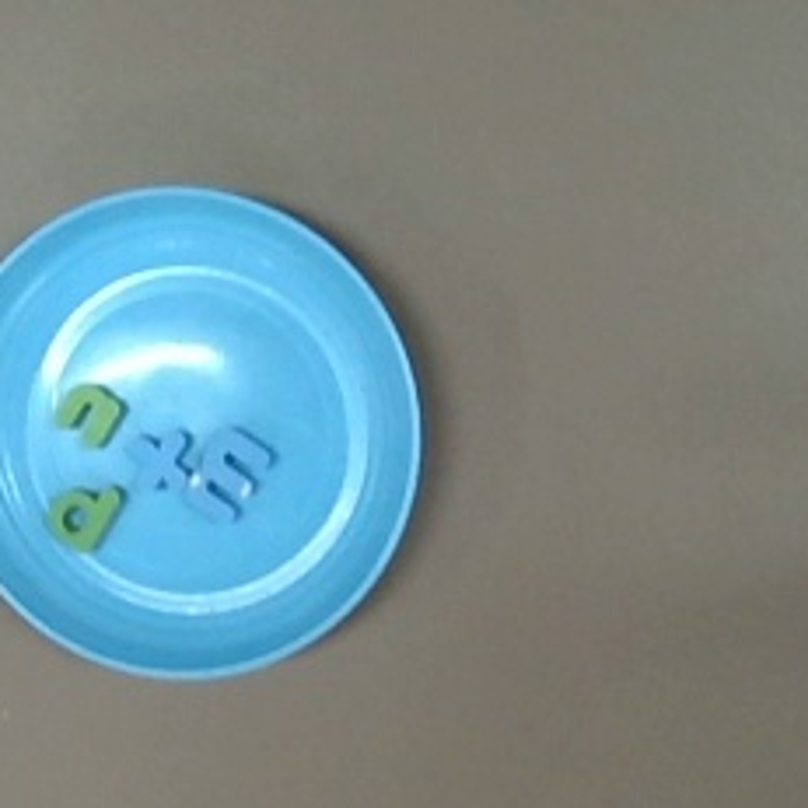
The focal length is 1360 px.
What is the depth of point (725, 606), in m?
0.561
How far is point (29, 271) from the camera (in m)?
0.554
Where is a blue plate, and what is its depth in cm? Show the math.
Position in the image: (180, 393)
Edges: (178, 190), (178, 676)
Span in the image = 676 - 190 = 486 px
Physical span ≈ 19.8 cm
Distance = focal length · physical span / span in the image = 1360 · 19.8 / 486 = 55.4 cm
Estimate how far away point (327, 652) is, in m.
0.583
